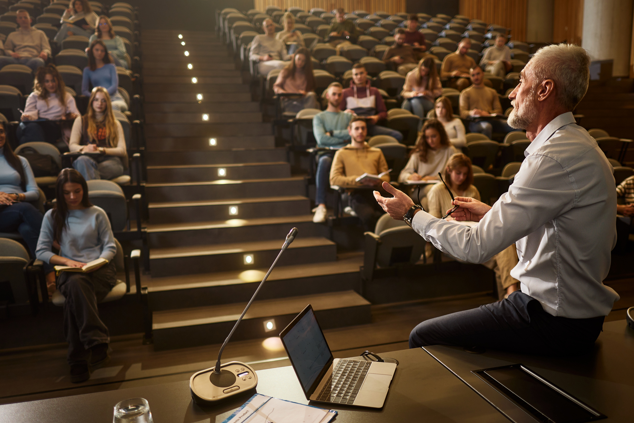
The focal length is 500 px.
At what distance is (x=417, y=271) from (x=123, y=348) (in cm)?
180

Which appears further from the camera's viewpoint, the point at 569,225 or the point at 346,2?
the point at 346,2

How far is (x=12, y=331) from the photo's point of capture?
273 cm

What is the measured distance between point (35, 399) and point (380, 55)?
6.54 m

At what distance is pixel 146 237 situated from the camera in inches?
129

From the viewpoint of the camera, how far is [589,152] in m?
1.13

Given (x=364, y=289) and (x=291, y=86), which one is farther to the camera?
(x=291, y=86)

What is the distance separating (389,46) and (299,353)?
723 cm

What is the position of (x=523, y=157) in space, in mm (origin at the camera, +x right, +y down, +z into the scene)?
(1879, -493, 4511)

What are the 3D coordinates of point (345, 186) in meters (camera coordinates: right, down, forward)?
(0.20, -0.17, 3.47)

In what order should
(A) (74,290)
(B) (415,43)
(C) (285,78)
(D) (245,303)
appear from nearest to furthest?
(A) (74,290), (D) (245,303), (C) (285,78), (B) (415,43)

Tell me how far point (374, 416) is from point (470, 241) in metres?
0.44

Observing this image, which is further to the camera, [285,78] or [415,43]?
[415,43]

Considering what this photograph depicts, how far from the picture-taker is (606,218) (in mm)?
1145

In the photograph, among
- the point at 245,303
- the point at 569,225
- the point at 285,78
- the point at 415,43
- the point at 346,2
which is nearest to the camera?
the point at 569,225

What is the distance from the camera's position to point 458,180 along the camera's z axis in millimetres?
3051

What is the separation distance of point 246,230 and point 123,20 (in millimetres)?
5379

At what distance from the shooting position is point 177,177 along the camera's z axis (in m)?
4.23

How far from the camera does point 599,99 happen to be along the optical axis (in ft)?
21.0

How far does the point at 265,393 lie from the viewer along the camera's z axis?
1.11 metres

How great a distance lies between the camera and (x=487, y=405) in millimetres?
1028

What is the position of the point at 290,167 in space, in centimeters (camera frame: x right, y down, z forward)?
(-23, -39, 451)

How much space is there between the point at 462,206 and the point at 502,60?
6.30m
